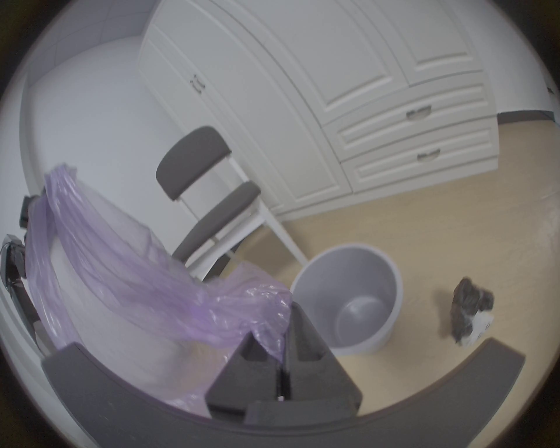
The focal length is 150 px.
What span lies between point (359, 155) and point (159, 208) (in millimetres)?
1252

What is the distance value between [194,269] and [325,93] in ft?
2.626

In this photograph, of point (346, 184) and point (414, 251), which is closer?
point (414, 251)

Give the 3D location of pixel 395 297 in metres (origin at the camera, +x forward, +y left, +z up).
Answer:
(0.185, -0.180, -0.114)

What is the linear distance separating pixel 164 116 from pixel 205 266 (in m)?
1.154

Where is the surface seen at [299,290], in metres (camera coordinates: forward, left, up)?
(0.340, -0.045, -0.156)

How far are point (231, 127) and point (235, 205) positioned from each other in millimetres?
614

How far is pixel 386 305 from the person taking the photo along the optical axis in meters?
0.327

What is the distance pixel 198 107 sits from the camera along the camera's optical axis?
69.6 centimetres

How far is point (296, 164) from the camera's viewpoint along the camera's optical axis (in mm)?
763

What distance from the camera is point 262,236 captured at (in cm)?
118.8

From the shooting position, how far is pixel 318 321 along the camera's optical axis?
14.07 inches

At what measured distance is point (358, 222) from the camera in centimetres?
68.2

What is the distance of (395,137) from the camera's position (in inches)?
18.21

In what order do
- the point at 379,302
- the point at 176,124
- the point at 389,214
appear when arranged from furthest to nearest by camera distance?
the point at 176,124 → the point at 389,214 → the point at 379,302

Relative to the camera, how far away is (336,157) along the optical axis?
65.0cm

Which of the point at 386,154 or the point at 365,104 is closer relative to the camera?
the point at 365,104

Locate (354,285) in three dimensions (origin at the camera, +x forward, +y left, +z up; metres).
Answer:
(0.389, -0.214, -0.174)

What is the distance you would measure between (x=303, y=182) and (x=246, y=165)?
0.374m

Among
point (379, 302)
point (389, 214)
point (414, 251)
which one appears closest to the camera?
point (379, 302)

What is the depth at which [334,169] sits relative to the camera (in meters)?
0.695

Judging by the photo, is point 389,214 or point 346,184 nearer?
point 389,214

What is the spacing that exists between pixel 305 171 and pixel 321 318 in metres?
0.676
